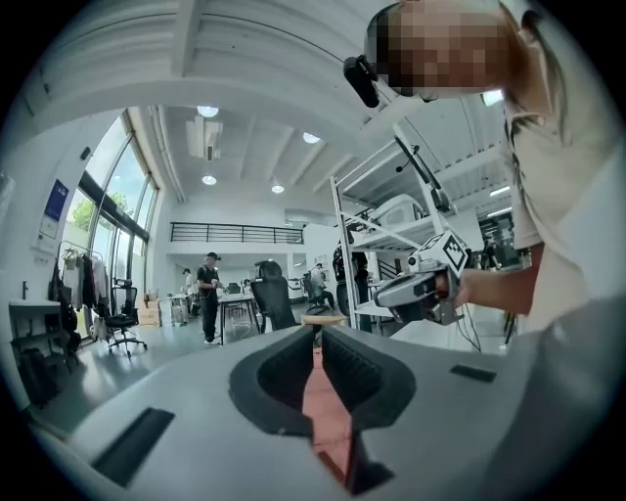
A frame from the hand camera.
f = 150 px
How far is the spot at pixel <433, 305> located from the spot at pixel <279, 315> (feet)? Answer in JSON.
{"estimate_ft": 4.3}

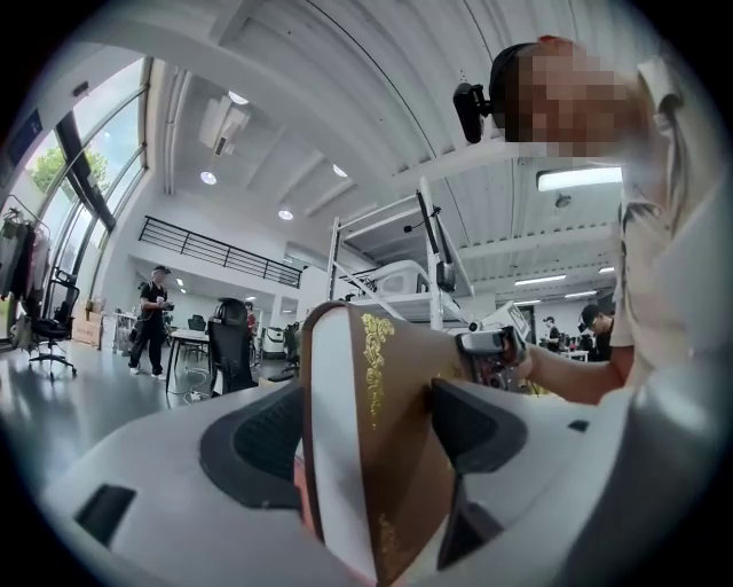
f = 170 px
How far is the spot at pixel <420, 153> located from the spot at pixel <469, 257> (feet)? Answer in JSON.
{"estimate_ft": 7.0}

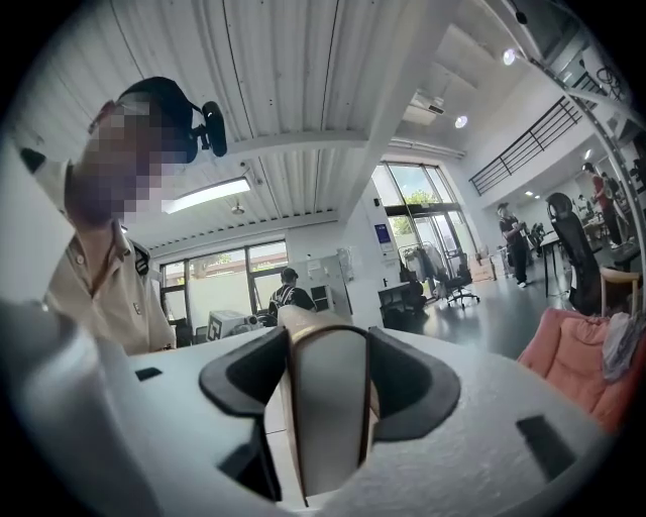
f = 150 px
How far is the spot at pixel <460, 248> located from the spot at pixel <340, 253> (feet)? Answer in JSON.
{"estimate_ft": 12.0}

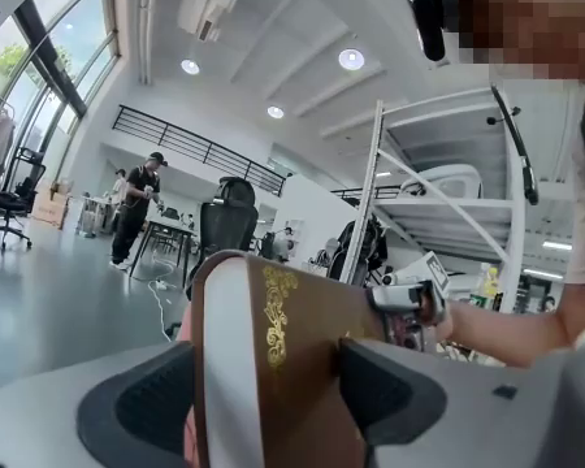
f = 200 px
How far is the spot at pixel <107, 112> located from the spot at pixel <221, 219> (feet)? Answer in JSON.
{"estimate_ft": 17.4}

